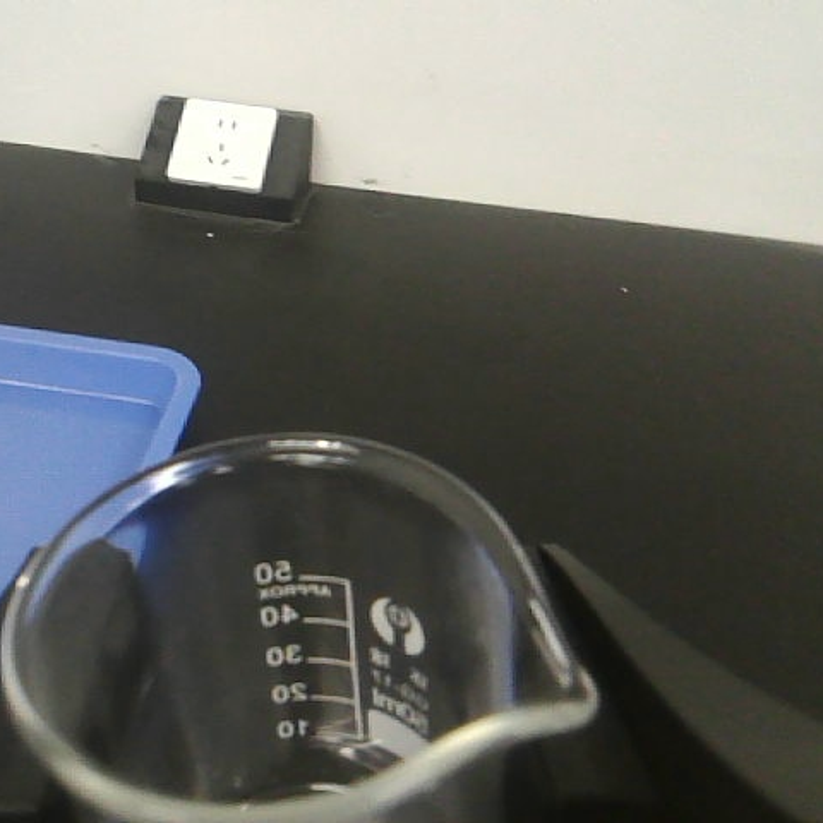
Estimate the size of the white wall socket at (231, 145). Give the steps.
True span ~ 8.6 cm
Endpoints: (176, 138), (269, 151)
Apparent span = sqrt((269 - 176)**2 + (151 - 138)**2) = 94 px
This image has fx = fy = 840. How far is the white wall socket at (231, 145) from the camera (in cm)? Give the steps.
Distance from the camera = focal length * true span / apparent span = 840 * 8.6 / 94 = 76.9 cm
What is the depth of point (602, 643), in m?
0.09
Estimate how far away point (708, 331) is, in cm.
64.6
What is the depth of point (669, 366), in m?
0.61
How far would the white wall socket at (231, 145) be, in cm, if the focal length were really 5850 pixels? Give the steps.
Distance from the camera = focal length * true span / apparent span = 5850 * 8.6 / 94 = 535.2 cm
